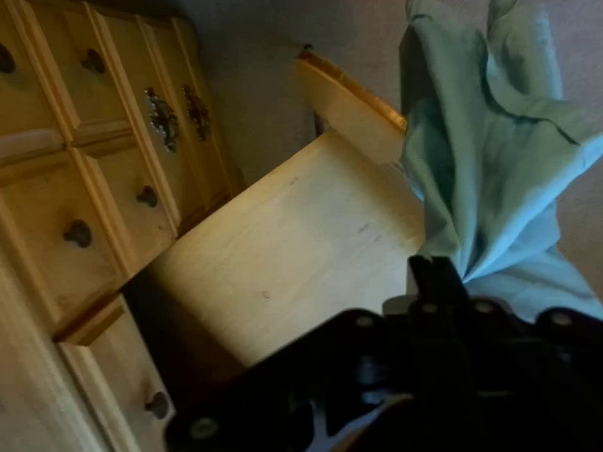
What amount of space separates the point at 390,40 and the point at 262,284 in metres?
0.590

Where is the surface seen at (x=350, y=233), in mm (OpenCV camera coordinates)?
(79, 12, 749)

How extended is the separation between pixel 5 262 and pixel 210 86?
739 millimetres

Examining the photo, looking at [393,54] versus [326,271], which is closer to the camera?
[326,271]

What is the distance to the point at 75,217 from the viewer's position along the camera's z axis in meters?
0.568

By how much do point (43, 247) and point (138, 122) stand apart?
0.999 ft

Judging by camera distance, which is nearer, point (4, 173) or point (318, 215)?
point (4, 173)

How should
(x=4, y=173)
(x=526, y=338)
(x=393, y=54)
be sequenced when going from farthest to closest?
(x=393, y=54), (x=4, y=173), (x=526, y=338)

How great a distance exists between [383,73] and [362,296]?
1.705 ft

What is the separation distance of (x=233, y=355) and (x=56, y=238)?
41.1 centimetres

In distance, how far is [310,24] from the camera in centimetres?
101.3

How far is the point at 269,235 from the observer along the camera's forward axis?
2.540 ft

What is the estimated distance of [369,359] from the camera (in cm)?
11.7

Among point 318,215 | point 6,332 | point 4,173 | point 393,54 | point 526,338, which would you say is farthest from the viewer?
point 393,54

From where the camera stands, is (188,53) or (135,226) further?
(188,53)

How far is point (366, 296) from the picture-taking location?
773mm

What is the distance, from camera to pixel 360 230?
744 mm

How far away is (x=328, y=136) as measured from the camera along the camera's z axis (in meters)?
0.721

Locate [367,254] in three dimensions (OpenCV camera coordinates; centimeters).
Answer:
(10.6, 4.7, 75.2)

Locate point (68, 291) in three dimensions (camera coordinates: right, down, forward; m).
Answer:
(-0.242, 0.069, 0.522)

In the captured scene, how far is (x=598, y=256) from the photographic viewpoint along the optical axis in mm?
1063

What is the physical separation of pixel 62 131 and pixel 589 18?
3.190 ft

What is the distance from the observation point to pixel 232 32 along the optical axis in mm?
1048
